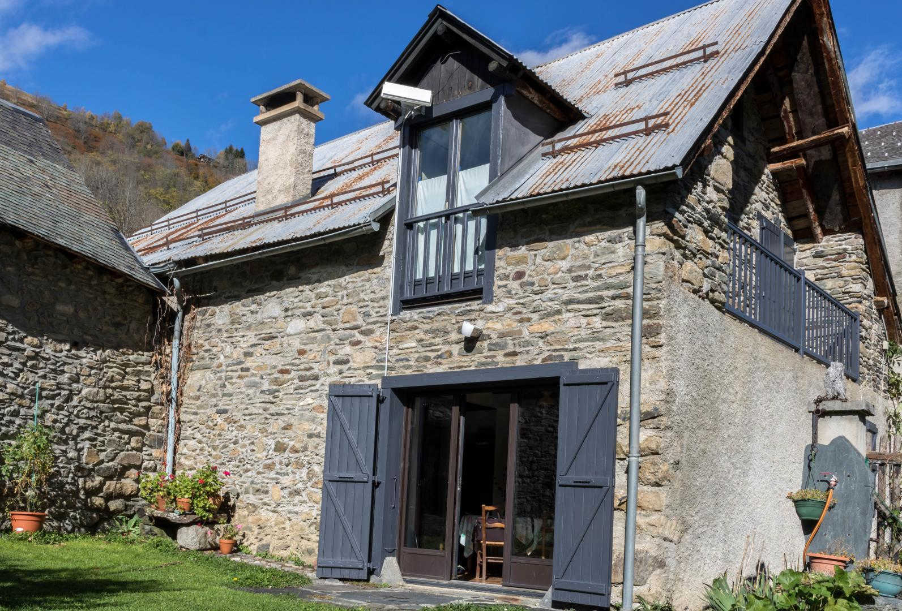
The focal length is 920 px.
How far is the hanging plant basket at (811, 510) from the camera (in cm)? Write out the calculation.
Edges: (793, 502), (825, 502)
Physical span ≈ 34.3 cm
Apparent span = 825 − 793 = 32 px
Distance from the camera = focal length × physical span ÷ apparent span = 920 × 34.3 ÷ 32 = 986.1 cm
